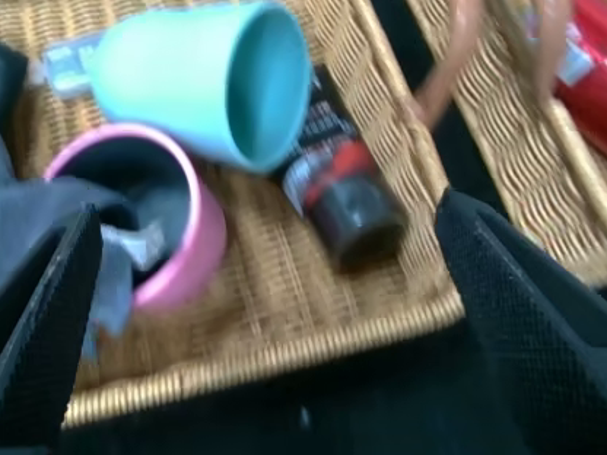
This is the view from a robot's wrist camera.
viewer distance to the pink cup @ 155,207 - 25cm
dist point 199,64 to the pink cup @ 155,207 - 9cm
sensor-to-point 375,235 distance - 24cm
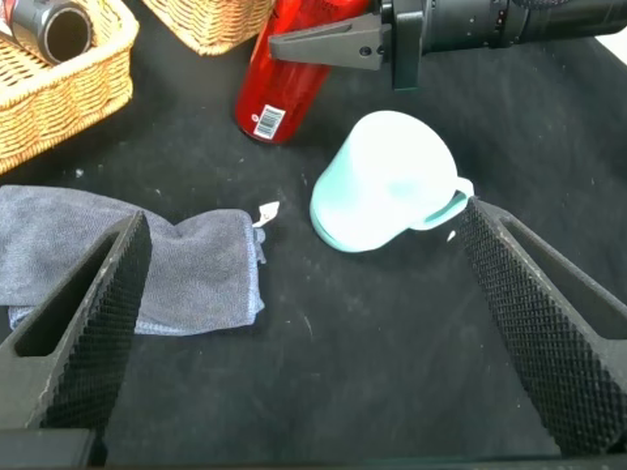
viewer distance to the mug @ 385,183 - 28cm
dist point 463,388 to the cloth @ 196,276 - 23cm
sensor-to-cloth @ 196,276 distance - 25cm
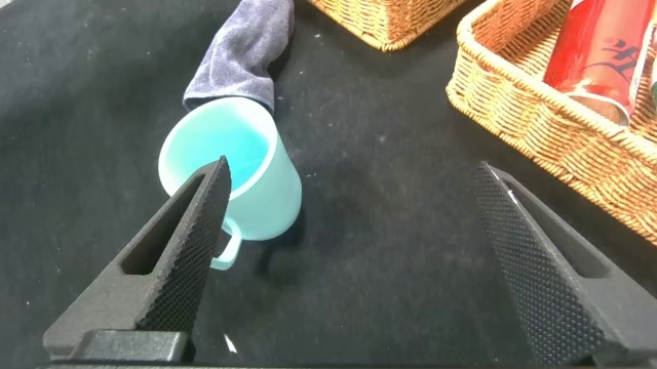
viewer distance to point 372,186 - 28cm
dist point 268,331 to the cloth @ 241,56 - 25cm
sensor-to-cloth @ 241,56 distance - 33cm
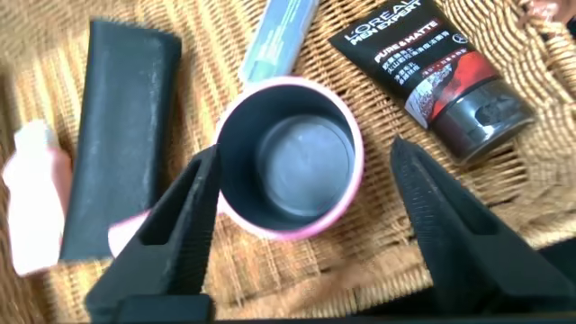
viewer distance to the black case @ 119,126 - 20cm
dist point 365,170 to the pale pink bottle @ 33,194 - 26cm
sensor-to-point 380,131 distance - 20cm
